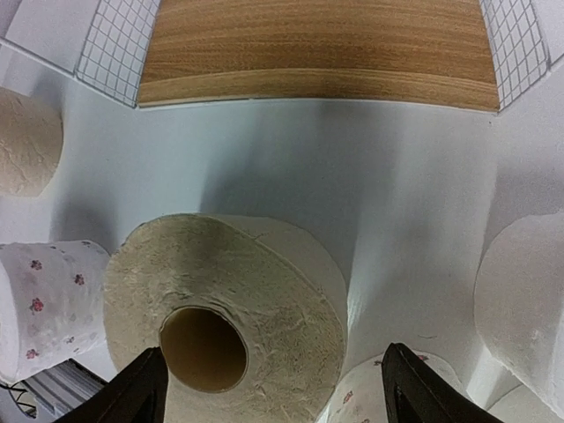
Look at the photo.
**Question:** Identify whether the plain white roll at column 520, row 282 is left or right of the gripper in the image.
**Answer:** right

**Question:** Camera-to-plain white roll at column 520, row 282 range? Measure in millimeters. Digits only.
**Answer:** 122

**Question:** Check whether the beige roll at column 30, row 125 lies right of the TCP. (yes/no)
**Answer:** No.

